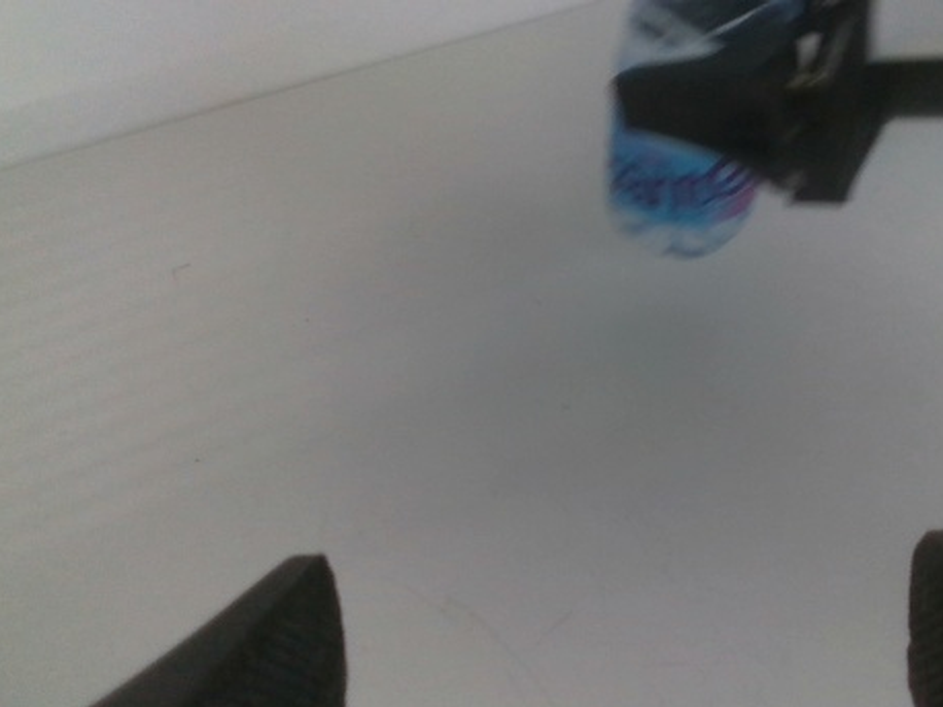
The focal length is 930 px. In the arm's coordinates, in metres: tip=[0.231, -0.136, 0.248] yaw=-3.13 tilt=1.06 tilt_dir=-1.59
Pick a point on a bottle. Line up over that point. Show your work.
Bottle: pixel (666, 196)
Where the gripper would land: below the image
Gap right in the image ~ 0.024 m
Gap up in the image ~ 0.212 m
Image right, in the arm's axes = (cos(yaw), sin(yaw)) = (cos(-3.13), sin(-3.13)) = (-1.000, -0.012)
Image up, in the arm's axes = (-sin(yaw), cos(yaw)) = (0.012, -1.000)
Move = gap right * image right + gap up * image up = 0.024 * (-1.000, -0.012) + 0.212 * (0.012, -1.000) = (-0.021, -0.212) m
Goal = tip + move = (0.231, -0.136) + (-0.021, -0.212) = (0.210, -0.348) m
Length of the move = sqrt((-0.021)**2 + (-0.212)**2) = 0.213 m
Lined up already (within 0.02 m)? 0.213 >= 0.02, so no
